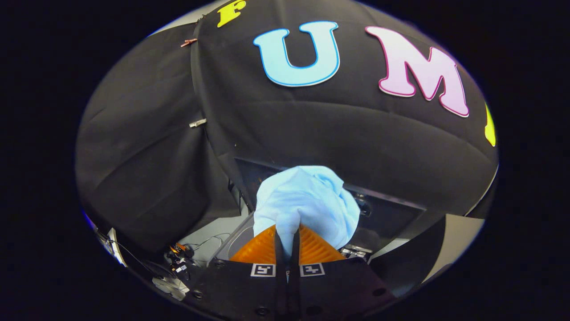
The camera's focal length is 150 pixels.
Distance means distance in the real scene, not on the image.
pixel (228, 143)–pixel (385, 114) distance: 80.4 cm
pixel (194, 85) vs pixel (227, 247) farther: pixel (194, 85)
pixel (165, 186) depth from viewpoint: 66.0 cm
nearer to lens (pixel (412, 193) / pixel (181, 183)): pixel (412, 193)
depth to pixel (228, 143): 81.1 cm
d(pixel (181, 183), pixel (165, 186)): 12.5 cm
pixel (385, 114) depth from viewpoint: 34.0 cm
